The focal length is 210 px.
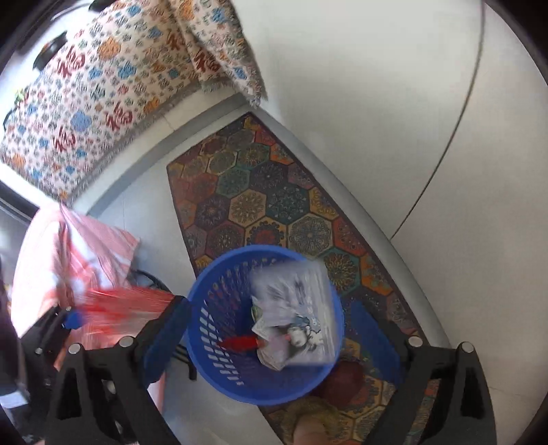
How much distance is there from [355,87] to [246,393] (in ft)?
1.588

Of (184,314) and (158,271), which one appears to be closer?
(184,314)

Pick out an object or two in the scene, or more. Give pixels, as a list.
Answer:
- clear box (301, 314)

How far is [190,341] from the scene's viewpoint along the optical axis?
0.279 metres

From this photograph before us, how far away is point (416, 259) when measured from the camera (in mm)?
338

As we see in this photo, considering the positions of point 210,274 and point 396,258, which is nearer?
point 210,274

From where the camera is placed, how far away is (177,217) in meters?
0.720

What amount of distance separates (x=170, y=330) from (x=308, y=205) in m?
0.556

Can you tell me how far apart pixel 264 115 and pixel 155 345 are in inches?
37.95

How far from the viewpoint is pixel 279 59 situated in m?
0.350

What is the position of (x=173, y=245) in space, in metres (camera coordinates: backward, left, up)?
(-0.676, 0.334, -0.034)

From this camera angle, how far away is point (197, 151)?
85.0cm

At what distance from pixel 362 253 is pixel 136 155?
1.000 metres

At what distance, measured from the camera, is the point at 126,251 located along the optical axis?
0.537m

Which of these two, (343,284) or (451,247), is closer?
(451,247)

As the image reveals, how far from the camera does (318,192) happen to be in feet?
1.987

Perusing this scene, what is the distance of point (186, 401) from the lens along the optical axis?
0.447 m

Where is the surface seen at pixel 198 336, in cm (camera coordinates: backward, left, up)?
(-30.7, 11.8, -16.8)
